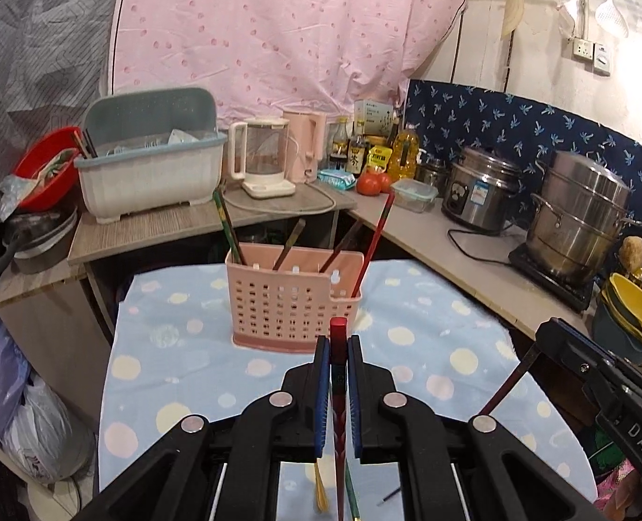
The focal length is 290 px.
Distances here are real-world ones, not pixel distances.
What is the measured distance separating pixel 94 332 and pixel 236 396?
0.577 m

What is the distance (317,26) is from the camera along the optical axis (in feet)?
2.716

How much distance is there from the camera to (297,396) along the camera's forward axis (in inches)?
3.21

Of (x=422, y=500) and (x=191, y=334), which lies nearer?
(x=422, y=500)

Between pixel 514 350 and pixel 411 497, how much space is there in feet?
2.163

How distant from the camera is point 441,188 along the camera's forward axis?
109.4 cm

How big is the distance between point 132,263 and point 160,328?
32.9 centimetres

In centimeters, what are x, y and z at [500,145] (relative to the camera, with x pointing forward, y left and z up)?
(92.9, -71.0, 47.1)

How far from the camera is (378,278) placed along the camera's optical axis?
634 mm

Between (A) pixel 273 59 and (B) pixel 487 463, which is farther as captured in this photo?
(A) pixel 273 59

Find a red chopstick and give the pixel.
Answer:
[339,414]

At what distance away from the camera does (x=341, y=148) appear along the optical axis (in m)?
1.174

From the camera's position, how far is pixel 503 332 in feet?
1.686

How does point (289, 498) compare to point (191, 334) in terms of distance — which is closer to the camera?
point (289, 498)

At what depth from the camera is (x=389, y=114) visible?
4.143ft

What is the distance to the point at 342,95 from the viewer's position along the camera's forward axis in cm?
110.9

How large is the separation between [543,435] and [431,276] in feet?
1.480

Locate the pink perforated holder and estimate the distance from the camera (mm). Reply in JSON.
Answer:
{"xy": [293, 310], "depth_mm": 389}

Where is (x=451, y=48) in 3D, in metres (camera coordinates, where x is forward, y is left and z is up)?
(1.023, -0.616, 1.049)
